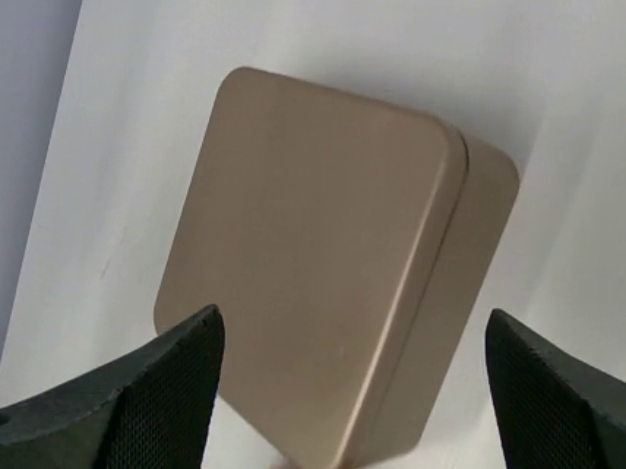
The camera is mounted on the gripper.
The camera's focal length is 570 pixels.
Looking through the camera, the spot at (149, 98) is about 55.2 centimeters away.
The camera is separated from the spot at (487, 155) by 26.5 centimeters.
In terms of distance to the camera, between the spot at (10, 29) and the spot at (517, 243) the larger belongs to the spot at (10, 29).
